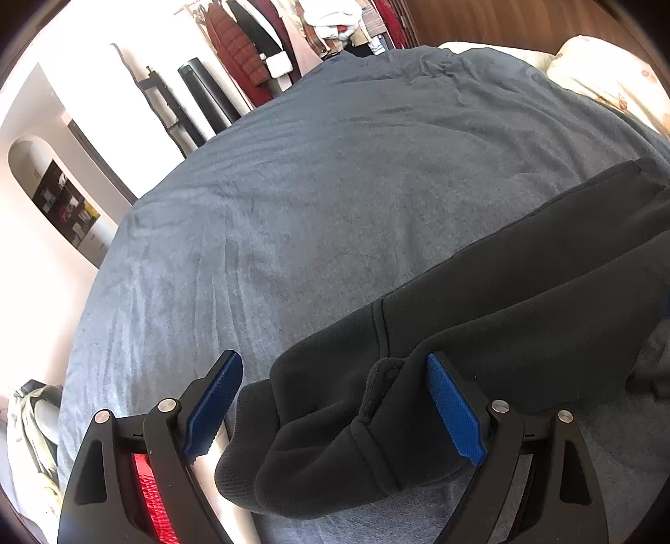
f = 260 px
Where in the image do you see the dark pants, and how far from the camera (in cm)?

(482, 301), 13.5 centimetres

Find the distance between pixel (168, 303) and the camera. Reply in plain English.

From where the picture was taken, pixel (168, 303) is about 30.4 centimetres away.

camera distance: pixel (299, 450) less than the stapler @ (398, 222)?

I can't find the stapler in this picture.

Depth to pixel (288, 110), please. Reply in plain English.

From the lens, pixel (288, 110) is about 66.4 centimetres away.

